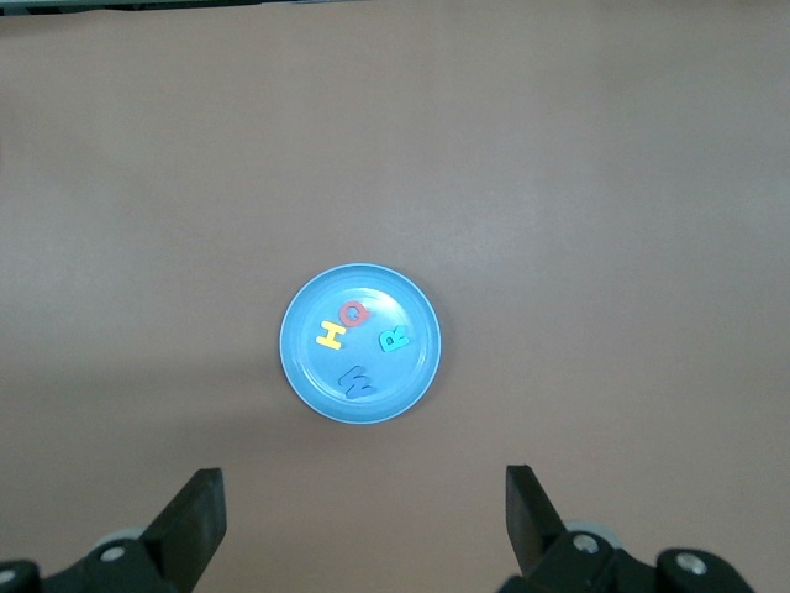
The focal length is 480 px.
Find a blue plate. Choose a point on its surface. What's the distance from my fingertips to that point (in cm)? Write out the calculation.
Where the fingertips would meet: pixel (366, 472), depth: about 16.4 cm
Blue plate: pixel (361, 339), depth: about 60.4 cm
Forward = object depth - fingertip depth = 60.4 - 16.4 = 44.0 cm
Right of the fingertips: about -3.6 cm
Down from the fingertips: about -0.9 cm
Distance = sqrt(forward^2 + right^2 + down^2) = sqrt(44.0^2 + (-3.6)^2 + (-0.9)^2) = 44.2 cm
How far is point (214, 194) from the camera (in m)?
0.602
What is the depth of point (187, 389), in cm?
60.6
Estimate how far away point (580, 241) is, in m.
0.609
